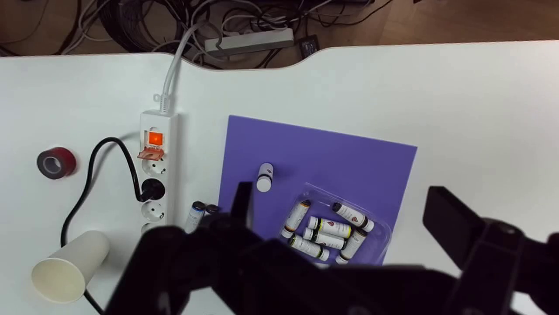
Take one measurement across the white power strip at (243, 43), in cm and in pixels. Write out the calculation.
True size ~ 35.6 cm
Endpoints: (205, 49), (293, 36)
Size in pixels = sqrt((293 - 205)**2 + (49 - 36)**2) = 89 px
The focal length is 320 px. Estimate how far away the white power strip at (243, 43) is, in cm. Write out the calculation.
Distance from the camera = focal length * true size / size in pixels = 320 * 35.6 / 89 = 128.0 cm
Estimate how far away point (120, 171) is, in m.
0.567
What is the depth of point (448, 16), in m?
1.316
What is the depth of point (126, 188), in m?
0.577
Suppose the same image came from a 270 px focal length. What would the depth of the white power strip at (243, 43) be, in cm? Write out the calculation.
Distance from the camera = focal length * true size / size in pixels = 270 * 35.6 / 89 = 108.0 cm
